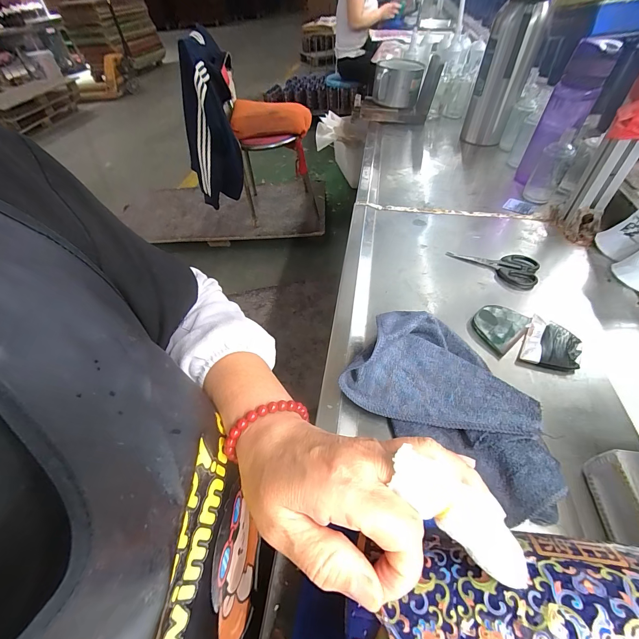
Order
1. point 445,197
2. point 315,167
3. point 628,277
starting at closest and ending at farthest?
point 628,277, point 445,197, point 315,167

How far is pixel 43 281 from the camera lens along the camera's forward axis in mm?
156

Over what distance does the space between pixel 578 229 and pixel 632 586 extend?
23.32 inches

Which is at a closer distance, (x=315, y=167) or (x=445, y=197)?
(x=445, y=197)

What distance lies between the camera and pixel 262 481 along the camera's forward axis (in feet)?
0.57

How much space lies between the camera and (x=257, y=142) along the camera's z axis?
143.5 centimetres

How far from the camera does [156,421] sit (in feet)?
0.57

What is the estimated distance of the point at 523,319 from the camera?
424mm

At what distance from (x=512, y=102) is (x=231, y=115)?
121.3 centimetres

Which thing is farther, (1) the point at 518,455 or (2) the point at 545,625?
(1) the point at 518,455

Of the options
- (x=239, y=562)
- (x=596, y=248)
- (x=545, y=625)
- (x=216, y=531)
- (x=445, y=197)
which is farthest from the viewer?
(x=445, y=197)

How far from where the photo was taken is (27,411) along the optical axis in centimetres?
12.3

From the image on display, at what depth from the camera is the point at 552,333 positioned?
40.1 cm

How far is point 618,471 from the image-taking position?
0.26m

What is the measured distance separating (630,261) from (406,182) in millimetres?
424

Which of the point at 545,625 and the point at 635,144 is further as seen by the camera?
the point at 635,144

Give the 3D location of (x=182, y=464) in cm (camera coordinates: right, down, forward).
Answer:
(-7.2, 7.5, 16.4)

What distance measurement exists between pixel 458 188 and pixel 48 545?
79.2 cm

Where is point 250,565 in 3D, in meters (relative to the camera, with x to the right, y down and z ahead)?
(-0.061, 0.214, 0.275)

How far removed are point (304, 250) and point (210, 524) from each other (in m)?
1.71

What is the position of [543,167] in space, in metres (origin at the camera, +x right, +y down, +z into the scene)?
(0.453, -0.308, 0.637)

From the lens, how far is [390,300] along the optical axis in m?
0.46

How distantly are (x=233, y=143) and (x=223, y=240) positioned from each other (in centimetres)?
47.3
